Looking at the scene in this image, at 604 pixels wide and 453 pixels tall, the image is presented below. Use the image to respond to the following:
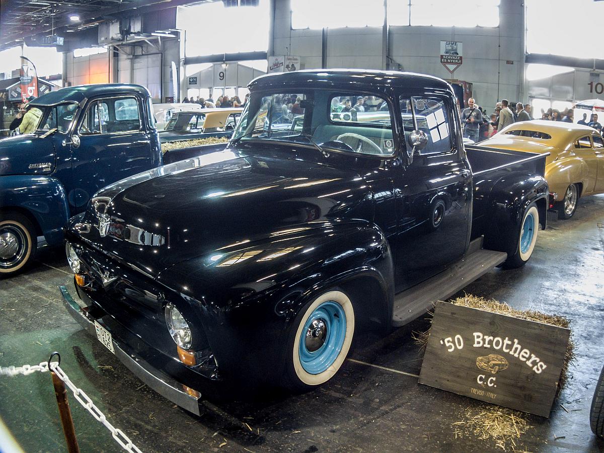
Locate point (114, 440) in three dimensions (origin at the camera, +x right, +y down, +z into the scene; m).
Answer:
(-1.02, 1.16, 2.89)

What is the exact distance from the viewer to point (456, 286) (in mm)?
4312

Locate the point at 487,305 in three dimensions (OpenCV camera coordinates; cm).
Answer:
(126, 54, 361)

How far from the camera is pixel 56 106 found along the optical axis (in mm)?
6184

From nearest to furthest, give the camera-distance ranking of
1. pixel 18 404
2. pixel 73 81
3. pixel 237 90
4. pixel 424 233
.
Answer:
pixel 18 404 < pixel 424 233 < pixel 237 90 < pixel 73 81

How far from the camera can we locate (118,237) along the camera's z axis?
3207 mm

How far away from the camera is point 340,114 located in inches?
157

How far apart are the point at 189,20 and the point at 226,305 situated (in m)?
27.0

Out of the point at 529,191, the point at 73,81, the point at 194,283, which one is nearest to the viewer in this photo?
the point at 194,283

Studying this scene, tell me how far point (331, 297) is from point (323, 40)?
21728mm

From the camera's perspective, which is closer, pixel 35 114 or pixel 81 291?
pixel 81 291

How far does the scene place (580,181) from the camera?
8891 mm

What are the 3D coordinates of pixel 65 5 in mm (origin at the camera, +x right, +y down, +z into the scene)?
(-10804, -10069, 24250)

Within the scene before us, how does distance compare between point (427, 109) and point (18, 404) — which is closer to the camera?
point (18, 404)

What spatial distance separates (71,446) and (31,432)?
130 cm

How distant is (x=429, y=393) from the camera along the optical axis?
3465 mm

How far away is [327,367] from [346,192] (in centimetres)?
113

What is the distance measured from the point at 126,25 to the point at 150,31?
70.9 inches

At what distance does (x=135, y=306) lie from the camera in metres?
3.01

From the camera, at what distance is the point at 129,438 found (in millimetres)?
2883

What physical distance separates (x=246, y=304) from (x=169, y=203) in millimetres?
846

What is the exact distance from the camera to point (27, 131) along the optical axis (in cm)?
634

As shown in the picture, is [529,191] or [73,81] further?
[73,81]
